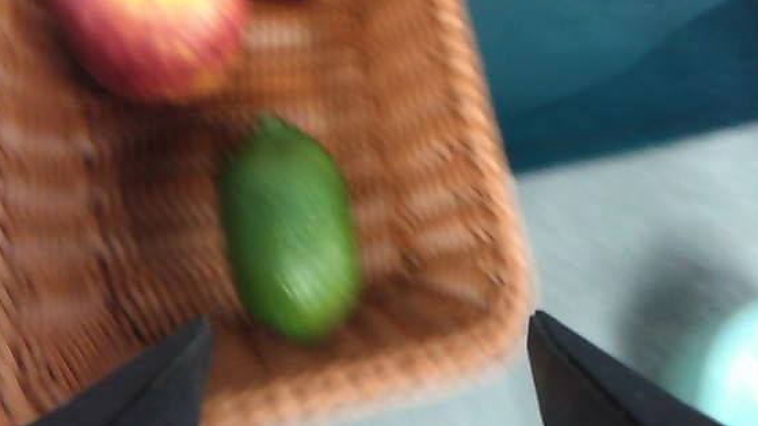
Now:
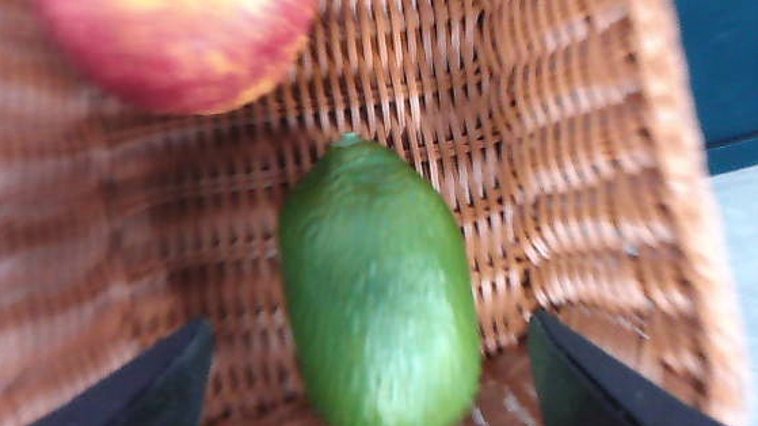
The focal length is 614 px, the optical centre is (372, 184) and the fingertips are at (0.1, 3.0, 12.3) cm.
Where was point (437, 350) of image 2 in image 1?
[329, 253]
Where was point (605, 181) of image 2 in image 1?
[439, 158]
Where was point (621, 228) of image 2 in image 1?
[451, 191]
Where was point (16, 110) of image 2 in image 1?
[32, 93]
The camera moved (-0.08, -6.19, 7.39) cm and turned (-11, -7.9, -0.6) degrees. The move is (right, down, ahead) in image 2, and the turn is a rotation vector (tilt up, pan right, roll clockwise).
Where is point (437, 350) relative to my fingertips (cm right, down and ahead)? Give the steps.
In image 1: (329, 253)
Lens distortion: small
Without the rotation = (329, 253) rotated by (11, 7.9, 0.6) degrees = (414, 135)
Disparity in y = 135 - 350 = -215 px
Pixels from centre = 135 - 184 = -49 px
Depth = (focal length * move down - pixels from centre * move ahead) / disparity = (614 * (-6.19) - (-49) * 7.39) / (-215) = (-3800.66 - (-362.11)) / (-215) = -3438.55 / (-215) = 16.0 cm
Right of the camera = (x - centre x) * depth / focal length = (437 - 372) * 16.0 / 614 = 1.7 cm
Down from the camera = (y - centre y) * depth / focal length = (350 - 184) * 16.0 / 614 = 4.3 cm
From the fingertips = (right, down, depth) - fingertips = (1.7, 4.3, 16.0) - (0.1, 3.0, 12.3) = (1.6, 1.3, 3.7) cm
Between the fingers? no
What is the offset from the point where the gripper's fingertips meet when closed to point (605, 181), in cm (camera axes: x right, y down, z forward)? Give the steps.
In image 1: (439, 158)
Lens distortion: small
Without the rotation = (439, 158) rotated by (11, 7.9, 0.6) degrees = (531, 36)
Disparity in y = 36 - 181 = -145 px
Pixels from centre = 36 - 184 = -148 px
Depth = (focal length * move down - pixels from centre * move ahead) / disparity = (614 * (-6.19) - (-148) * 7.39) / (-145) = (-3800.66 - (-1093.72)) / (-145) = -2706.94 / (-145) = 18.7 cm
Right of the camera = (x - centre x) * depth / focal length = (605 - 372) * 18.7 / 614 = 7.1 cm
Down from the camera = (y - centre y) * depth / focal length = (181 - 184) * 18.7 / 614 = -0.1 cm
From the fingertips = (right, down, depth) - fingertips = (7.1, -0.1, 18.7) - (0.1, 3.0, 12.3) = (7.0, -3.1, 6.4) cm
Between the fingers? no
